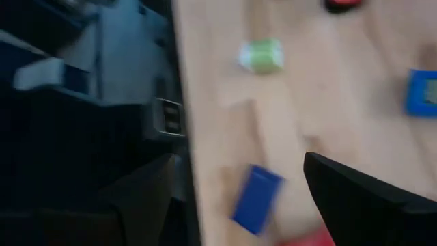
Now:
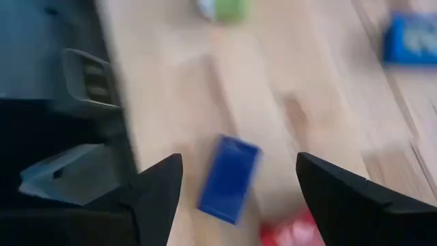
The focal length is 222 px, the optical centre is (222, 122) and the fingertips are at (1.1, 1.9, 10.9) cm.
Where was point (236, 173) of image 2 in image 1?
[262, 196]
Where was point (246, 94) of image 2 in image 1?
[276, 132]
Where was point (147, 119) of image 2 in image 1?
[203, 146]
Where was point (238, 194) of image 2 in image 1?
[263, 212]
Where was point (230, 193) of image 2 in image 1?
[257, 211]
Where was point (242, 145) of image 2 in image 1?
[268, 174]
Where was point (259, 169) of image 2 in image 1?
[281, 195]
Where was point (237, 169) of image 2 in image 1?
[262, 192]
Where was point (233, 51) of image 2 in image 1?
[269, 97]
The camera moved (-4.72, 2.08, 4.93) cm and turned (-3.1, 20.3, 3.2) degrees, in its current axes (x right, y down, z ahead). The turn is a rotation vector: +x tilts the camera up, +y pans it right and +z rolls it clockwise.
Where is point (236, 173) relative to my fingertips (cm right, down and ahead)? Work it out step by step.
Match in image 1: (262, 196)
Lens distortion: small
Without the rotation = (262, 196) rotated by (3.1, -20.3, -3.2) degrees = (186, 182)
Shift in x = 186 − 236 = -50 px
Pixels from centre = 186 − 222 = -36 px
Depth = (focal length × move right − pixels from centre × move ahead) ÷ shift = (222 × (-4.72) − (-36) × 4.93) ÷ (-50) = (-1047.84 − (-177.48)) ÷ (-50) = -870.36 ÷ (-50) = 17.4 cm
Right of the camera = (x − centre x) × depth ÷ focal length = (236 − 222) × 17.4 ÷ 222 = 1.1 cm
Down from the camera = (y − centre y) × depth ÷ focal length = (173 − 122) × 17.4 ÷ 222 = 4.0 cm
Offset = (right, down, depth) − fingertips = (1.1, 4.0, 17.4) − (1.1, 1.9, 10.9) = (0.0, 2.1, 6.5) cm
Between the fingers? no
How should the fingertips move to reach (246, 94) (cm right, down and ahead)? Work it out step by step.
Match in image 1: (276, 132)
Lens distortion: small
Without the rotation = (276, 132) rotated by (3.1, -20.3, -3.2) degrees = (196, 119)
Shift in x = 196 − 246 = -50 px
Pixels from centre = 196 − 222 = -26 px
Depth = (focal length × move right − pixels from centre × move ahead) ÷ shift = (222 × (-4.72) − (-26) × 4.93) ÷ (-50) = (-1047.84 − (-128.18)) ÷ (-50) = -919.66 ÷ (-50) = 18.4 cm
Right of the camera = (x − centre x) × depth ÷ focal length = (246 − 222) × 18.4 ÷ 222 = 2.0 cm
Down from the camera = (y − centre y) × depth ÷ focal length = (94 − 122) × 18.4 ÷ 222 = -2.3 cm
Offset = (right, down, depth) − fingertips = (2.0, -2.3, 18.4) − (1.1, 1.9, 10.9) = (0.9, -4.2, 7.5) cm
Between the fingers? no
